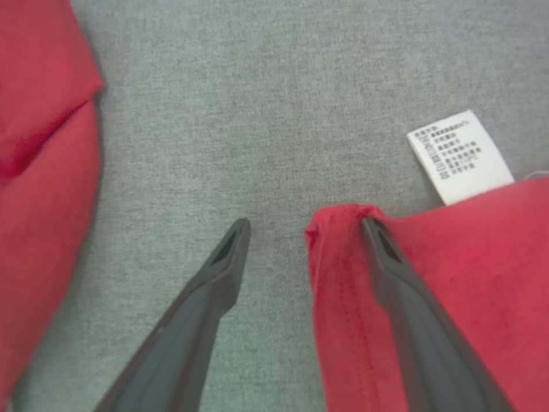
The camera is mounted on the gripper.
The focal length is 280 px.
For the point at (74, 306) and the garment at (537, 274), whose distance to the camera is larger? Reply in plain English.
The point at (74, 306) is deeper.
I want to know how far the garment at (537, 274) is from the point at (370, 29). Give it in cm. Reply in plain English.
approx 11.8 cm
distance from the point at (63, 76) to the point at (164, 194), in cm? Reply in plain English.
5.8 cm or so.
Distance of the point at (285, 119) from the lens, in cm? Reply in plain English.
Maybe 11.3 cm.
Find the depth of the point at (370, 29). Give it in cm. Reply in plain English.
11.5 cm from the camera.
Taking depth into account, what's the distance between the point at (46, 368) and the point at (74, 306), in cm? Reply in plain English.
Approximately 2.8 cm.
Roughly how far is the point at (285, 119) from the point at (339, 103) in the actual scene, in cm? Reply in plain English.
About 2.3 cm apart.
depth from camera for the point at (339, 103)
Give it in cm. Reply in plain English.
The camera is 11.1 cm from the point at (339, 103).
